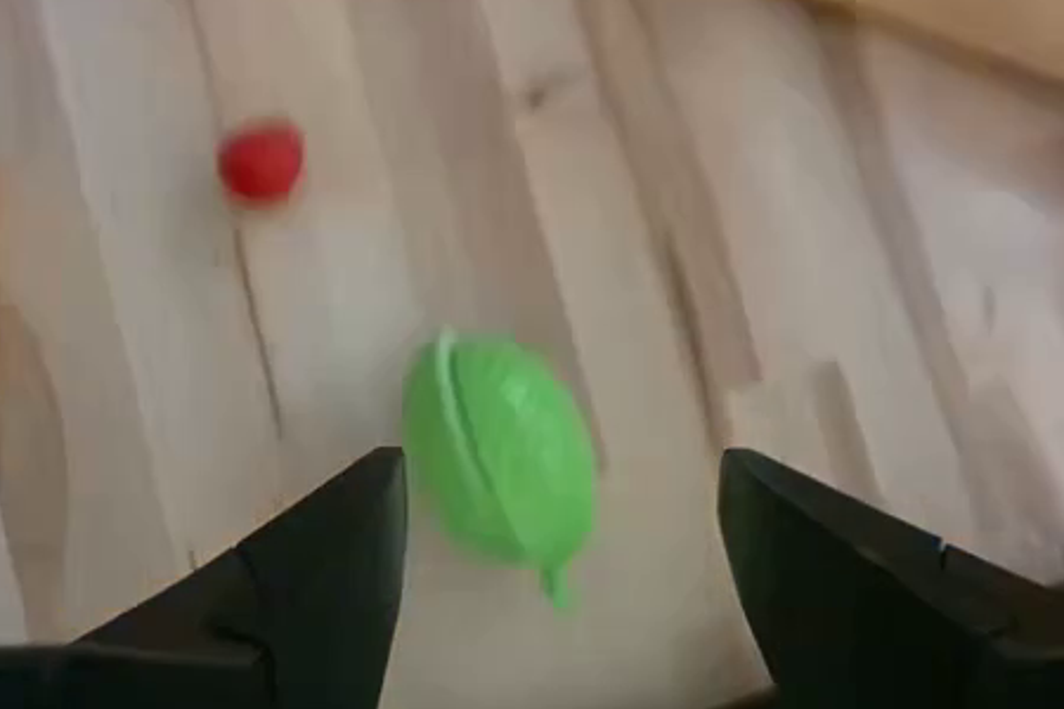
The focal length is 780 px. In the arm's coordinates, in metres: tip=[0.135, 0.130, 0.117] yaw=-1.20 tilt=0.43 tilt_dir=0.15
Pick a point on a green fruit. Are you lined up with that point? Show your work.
Green fruit: pixel (497, 452)
Going straight down, the gripper lands at: (513, 443)
Error right in the image ≈ -0.004 m
Error up in the image ≈ -0.002 m
Image right, in the arm's axes = (cos(yaw), sin(yaw)) = (cos(-1.20), sin(-1.20)) = (0.362, -0.932)
Image up, in the arm's axes = (-sin(yaw), cos(yaw)) = (0.932, 0.362)
Move = error right × image right + error up × image up = -0.004 × (0.362, -0.932) + (-0.002) × (0.932, 0.362) = (-0.003, 0.003) m
Target = tip + move = (0.135, 0.130) + (-0.003, 0.003) = (0.132, 0.133) m
Length of the move = √((-0.003)² + 0.003²) = 0.004 m
Lined up (within 0.02 m)? 0.004 < 0.02, so yes
